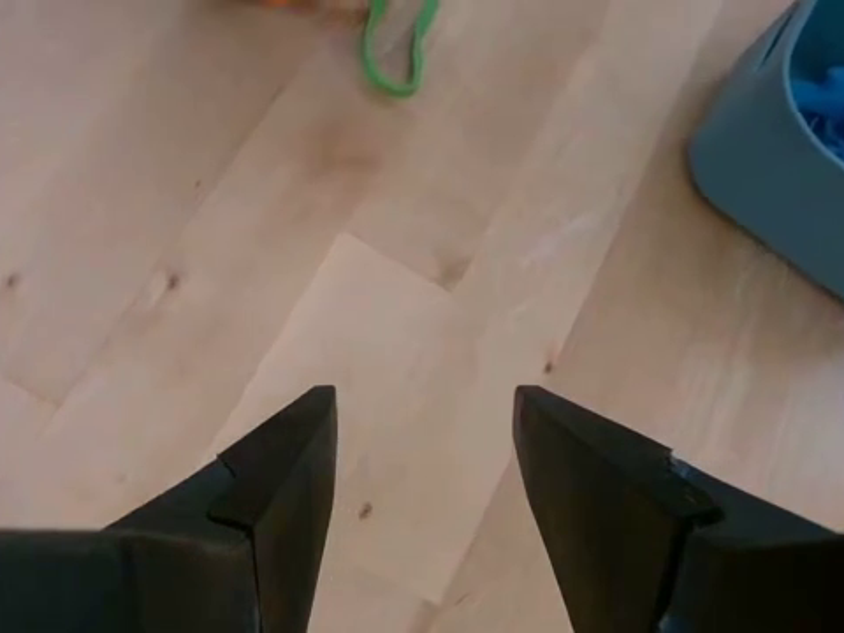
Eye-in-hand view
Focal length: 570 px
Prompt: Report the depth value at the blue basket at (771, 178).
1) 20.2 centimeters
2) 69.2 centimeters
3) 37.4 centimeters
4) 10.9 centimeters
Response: 1

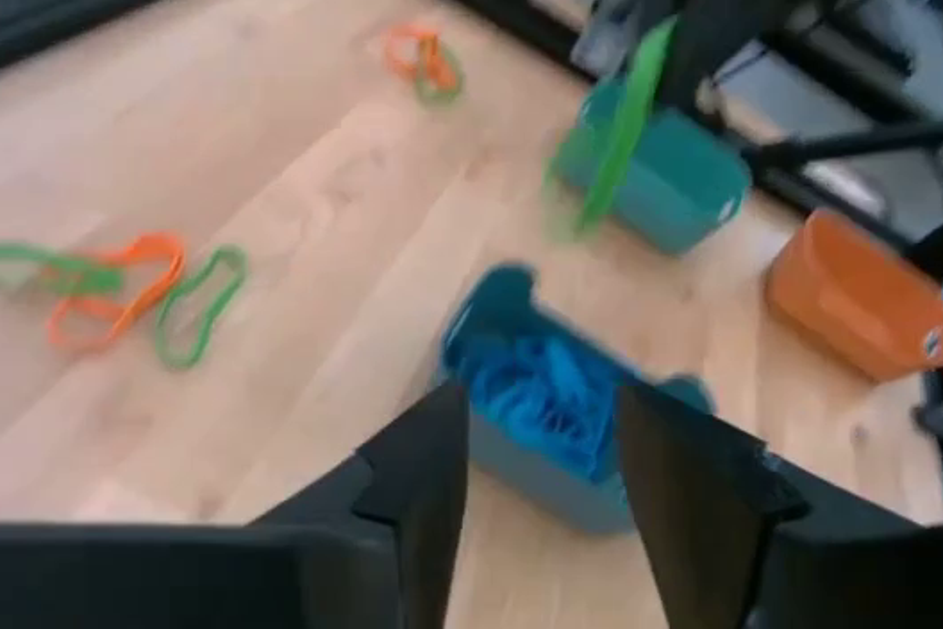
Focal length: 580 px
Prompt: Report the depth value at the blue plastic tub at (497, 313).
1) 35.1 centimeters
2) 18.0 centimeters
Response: 1

